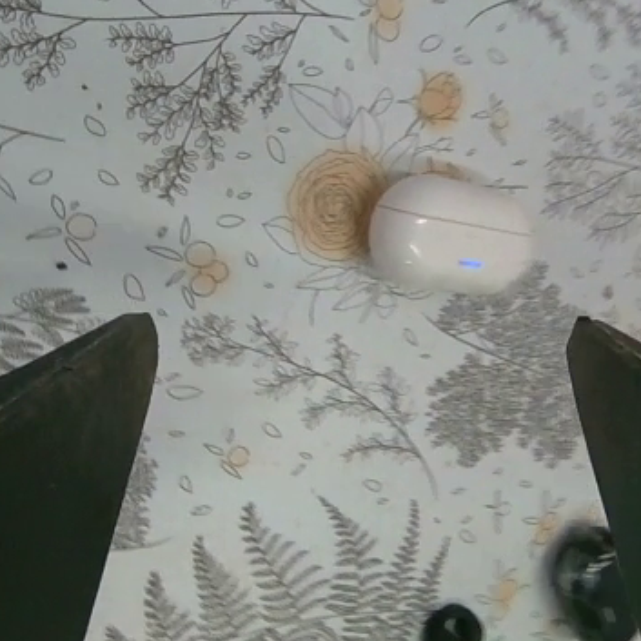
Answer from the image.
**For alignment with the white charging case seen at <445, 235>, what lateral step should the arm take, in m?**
0.027 metres to the right

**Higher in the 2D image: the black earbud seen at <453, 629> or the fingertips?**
the fingertips

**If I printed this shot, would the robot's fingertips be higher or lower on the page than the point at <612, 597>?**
higher

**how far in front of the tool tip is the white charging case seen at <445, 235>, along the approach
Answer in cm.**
around 7.9 centimetres

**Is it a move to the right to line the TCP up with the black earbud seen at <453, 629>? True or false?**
true

